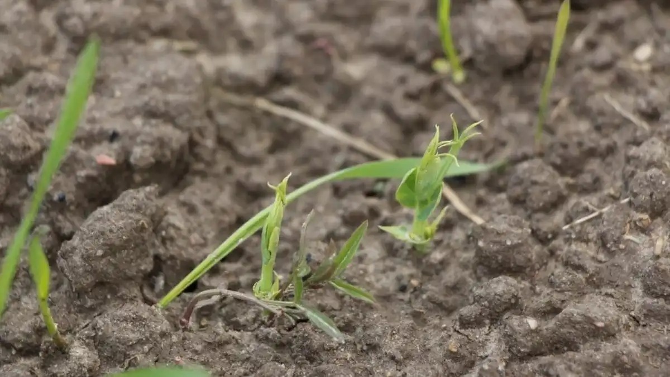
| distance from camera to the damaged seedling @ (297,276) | 23.4 cm |
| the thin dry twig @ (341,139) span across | 0.3 cm |
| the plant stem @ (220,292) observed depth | 23.6 cm |
